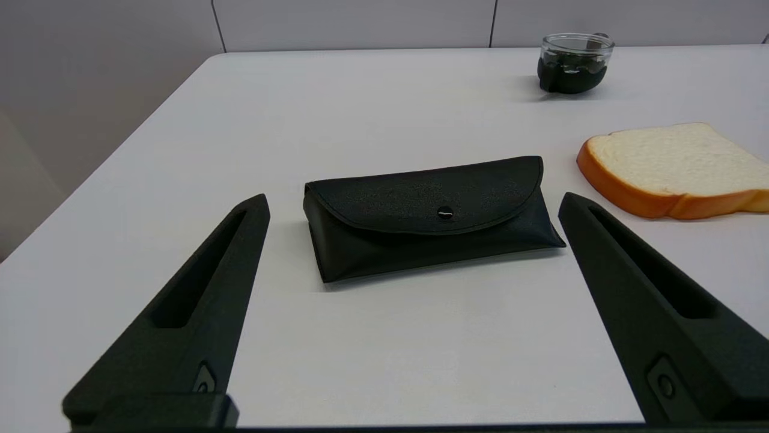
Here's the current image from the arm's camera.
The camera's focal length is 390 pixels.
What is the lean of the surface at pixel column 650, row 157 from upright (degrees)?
about 89 degrees
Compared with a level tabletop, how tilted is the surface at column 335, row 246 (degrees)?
about 45 degrees
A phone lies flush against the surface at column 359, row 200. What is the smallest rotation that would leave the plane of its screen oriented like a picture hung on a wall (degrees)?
about 78 degrees
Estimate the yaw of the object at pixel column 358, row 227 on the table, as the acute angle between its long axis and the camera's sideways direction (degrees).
about 9 degrees
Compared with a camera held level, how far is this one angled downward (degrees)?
about 41 degrees
